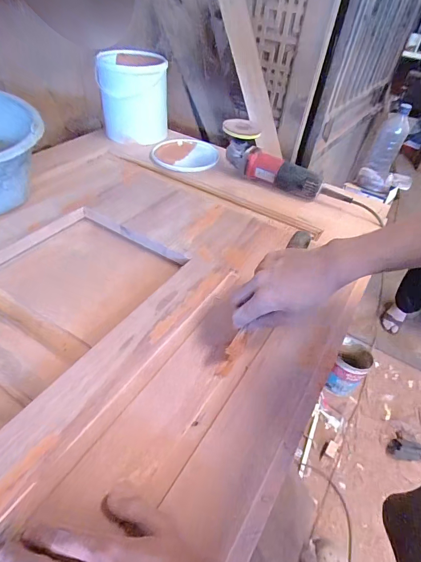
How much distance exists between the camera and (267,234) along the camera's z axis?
24.51 inches

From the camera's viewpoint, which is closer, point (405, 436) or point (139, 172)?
point (139, 172)

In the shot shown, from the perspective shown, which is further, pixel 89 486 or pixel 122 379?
pixel 122 379

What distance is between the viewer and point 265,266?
0.40 m

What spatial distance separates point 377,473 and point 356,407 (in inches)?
10.18

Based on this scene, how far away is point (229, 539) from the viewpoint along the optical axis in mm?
297

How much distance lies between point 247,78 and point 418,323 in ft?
5.14

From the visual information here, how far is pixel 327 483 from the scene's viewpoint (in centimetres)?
122.0

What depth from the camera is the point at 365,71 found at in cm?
159.5

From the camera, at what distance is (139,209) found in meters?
0.66

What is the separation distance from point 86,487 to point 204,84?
123.4 centimetres

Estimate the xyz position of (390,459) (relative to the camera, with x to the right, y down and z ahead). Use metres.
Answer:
(0.707, 0.704, 1.307)

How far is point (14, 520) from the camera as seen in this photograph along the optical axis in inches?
11.69

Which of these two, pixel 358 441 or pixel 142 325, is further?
pixel 358 441

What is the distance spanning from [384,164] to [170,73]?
0.83 metres

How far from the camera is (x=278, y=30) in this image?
1.21 meters

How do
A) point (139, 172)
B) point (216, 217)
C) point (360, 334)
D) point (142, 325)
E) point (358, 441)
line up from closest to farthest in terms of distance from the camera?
point (142, 325), point (216, 217), point (139, 172), point (358, 441), point (360, 334)

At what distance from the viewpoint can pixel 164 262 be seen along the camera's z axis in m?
0.61

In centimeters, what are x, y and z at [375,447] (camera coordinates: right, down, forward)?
(66.5, 67.2, 133.9)

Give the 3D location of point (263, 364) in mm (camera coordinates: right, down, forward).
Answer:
(69, 109, 432)

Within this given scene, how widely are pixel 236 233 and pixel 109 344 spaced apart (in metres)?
0.31

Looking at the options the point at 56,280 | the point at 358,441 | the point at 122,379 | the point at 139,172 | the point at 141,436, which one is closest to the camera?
the point at 141,436

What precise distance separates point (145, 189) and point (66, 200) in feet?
0.54
